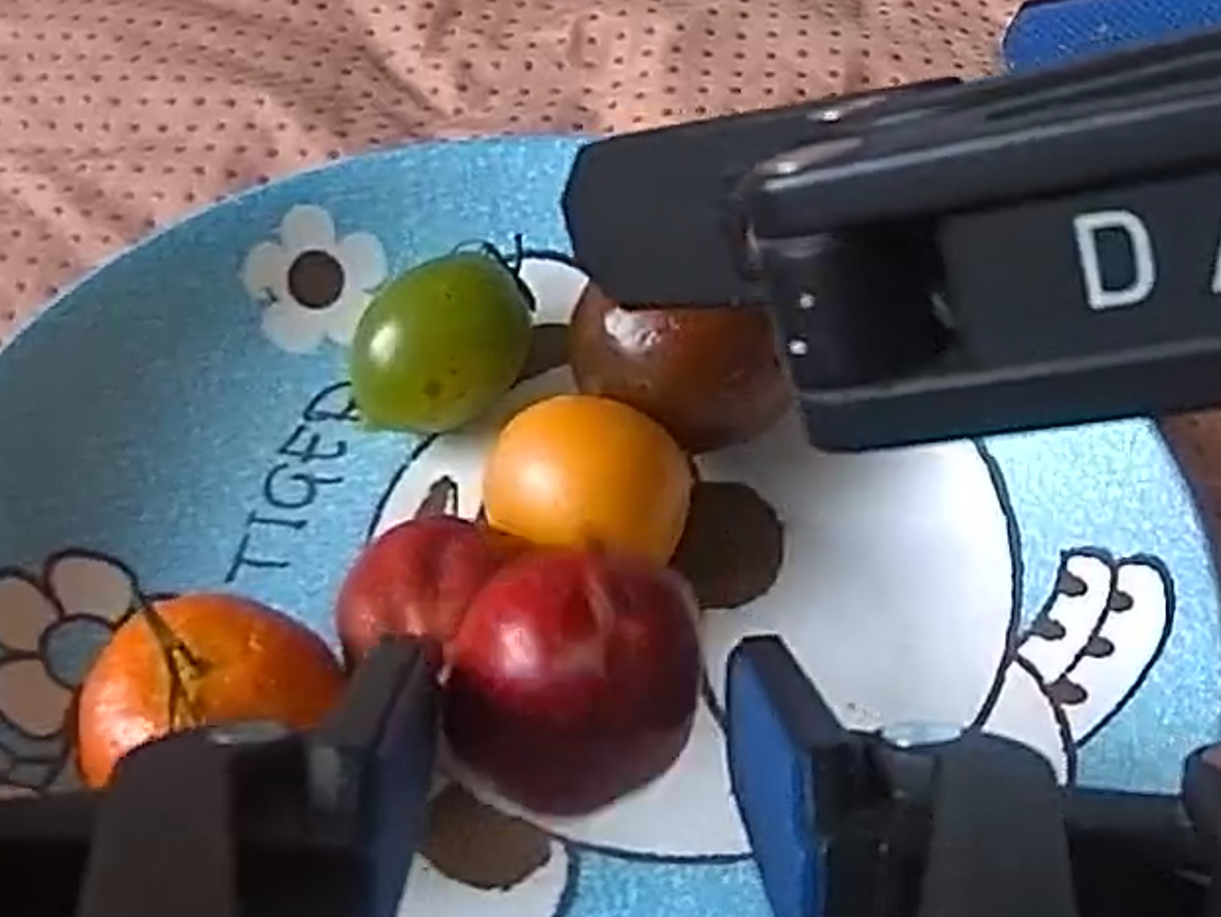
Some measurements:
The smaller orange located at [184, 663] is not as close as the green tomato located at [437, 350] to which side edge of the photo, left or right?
right

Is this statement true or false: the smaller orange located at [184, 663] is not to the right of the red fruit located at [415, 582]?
true

